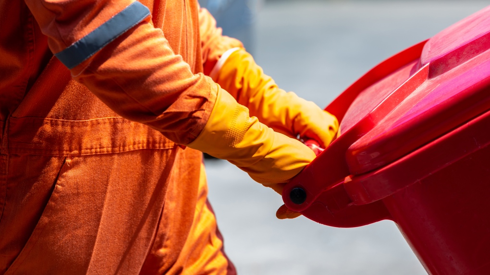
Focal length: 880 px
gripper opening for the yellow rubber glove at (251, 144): 0.09 meters.
